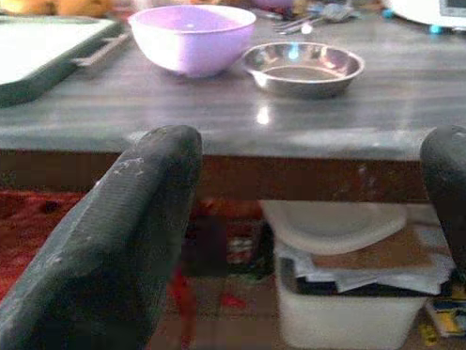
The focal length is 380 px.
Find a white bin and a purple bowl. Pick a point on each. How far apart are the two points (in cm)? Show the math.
White bin: at (381, 323), depth ~ 84.1 cm
Purple bowl: at (195, 40), depth ~ 39.5 cm
Gap across the image ~ 60.6 cm
Depth gap = 84.1 - 39.5 = 44.6 cm
Distance = sqrt(gap across the image**2 + depth gap**2) = sqrt(60.6**2 + 44.6**2) = 75.2 cm
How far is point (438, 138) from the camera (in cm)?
9.6
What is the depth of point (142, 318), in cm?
6.6
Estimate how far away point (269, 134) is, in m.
0.338
